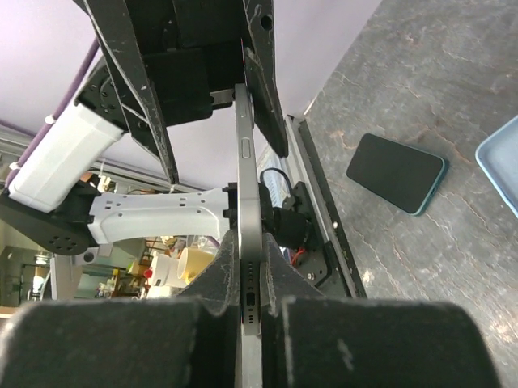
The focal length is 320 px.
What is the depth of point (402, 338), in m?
0.031
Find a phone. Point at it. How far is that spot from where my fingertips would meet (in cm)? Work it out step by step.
Where the fingertips would meet: pixel (253, 239), depth ≈ 14.9 cm
Phone: pixel (403, 174), depth ≈ 37.7 cm
Forward = object depth − fingertip depth = 37.7 − 14.9 = 22.8 cm
Right of the fingertips ≈ 17.7 cm
Down from the fingertips ≈ -4.5 cm
Total distance = √(forward² + right² + down²) = √(22.8² + 17.7² + (-4.5)²) = 29.2 cm
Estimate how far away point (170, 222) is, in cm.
44.8
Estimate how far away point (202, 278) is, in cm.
9.0
